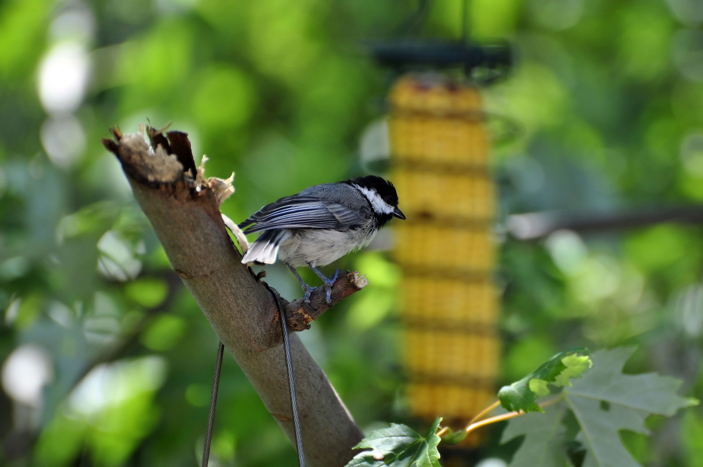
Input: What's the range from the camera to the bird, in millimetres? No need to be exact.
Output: 509 mm
